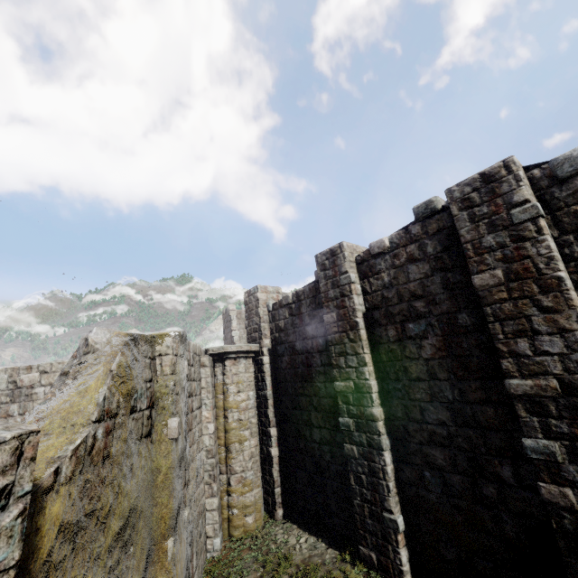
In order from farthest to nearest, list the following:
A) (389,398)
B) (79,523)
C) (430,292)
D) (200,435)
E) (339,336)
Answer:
(200,435) → (339,336) → (389,398) → (430,292) → (79,523)

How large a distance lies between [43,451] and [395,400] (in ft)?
22.8

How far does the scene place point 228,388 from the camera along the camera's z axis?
419 inches

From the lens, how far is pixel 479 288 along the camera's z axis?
5688 millimetres

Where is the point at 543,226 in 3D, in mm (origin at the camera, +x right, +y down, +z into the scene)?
(4426, -1093, 5031)

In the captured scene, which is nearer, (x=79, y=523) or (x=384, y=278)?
(x=79, y=523)

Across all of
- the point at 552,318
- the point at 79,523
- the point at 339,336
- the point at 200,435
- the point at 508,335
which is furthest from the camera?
the point at 200,435

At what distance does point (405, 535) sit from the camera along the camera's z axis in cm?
670

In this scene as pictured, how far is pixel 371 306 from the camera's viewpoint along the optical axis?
26.7ft

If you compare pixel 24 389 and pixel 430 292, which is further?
pixel 24 389

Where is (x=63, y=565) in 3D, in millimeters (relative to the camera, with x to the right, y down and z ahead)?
(-1925, 2365, 2469)

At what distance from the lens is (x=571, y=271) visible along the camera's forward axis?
4.98 m

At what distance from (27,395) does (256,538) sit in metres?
8.80

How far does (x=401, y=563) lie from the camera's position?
21.2 ft

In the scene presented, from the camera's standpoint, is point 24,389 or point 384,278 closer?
point 384,278

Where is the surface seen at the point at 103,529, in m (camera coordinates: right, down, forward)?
(-1.98, 2.57, 3.08)

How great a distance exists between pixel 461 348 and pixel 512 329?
1.19 meters

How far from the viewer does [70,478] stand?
8.83 ft

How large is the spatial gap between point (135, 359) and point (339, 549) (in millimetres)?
8120

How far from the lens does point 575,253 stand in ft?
16.3

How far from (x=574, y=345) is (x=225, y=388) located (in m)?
9.60

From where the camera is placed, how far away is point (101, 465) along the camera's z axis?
3.24 meters

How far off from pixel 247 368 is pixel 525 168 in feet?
32.9
